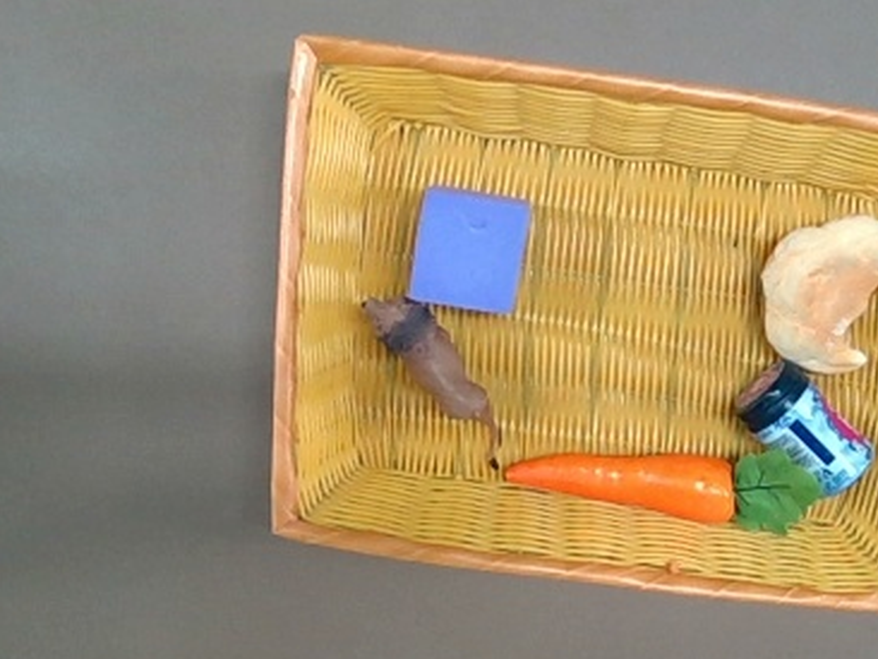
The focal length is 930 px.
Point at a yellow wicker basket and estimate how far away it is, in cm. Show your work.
Location: (660, 188)
Opposite edges: (589, 579), (647, 81)
Size in pixels = √((647 - 589)² + (579 - 81)²) = 501 px
Real size ≈ 28.2 cm
Depth = focal length × real size / size in pixels = 930 × 28.2 / 501 = 52.3 cm
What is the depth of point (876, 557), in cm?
57.5
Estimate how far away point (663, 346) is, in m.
0.585
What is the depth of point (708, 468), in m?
0.570
